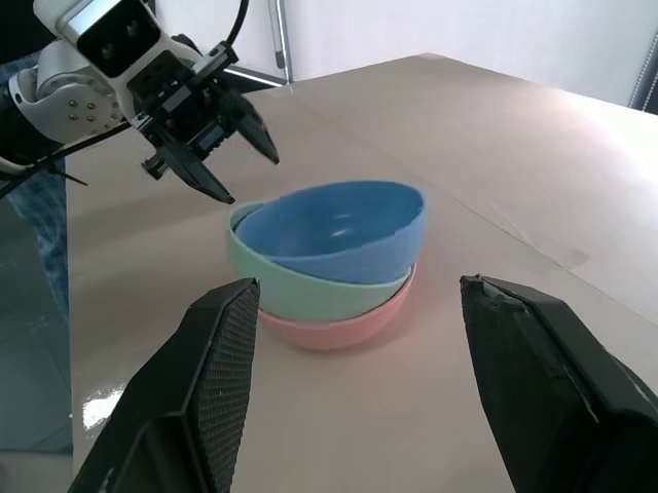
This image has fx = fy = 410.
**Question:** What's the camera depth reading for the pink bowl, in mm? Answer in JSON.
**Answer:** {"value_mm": 264}

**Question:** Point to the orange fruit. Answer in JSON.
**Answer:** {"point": null}

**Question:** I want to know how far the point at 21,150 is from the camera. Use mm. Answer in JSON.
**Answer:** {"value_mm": 305}

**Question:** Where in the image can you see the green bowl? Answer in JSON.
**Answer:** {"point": [309, 289]}

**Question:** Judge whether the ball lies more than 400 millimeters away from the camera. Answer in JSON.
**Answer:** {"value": null}

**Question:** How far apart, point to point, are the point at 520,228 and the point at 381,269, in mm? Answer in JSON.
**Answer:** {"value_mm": 228}

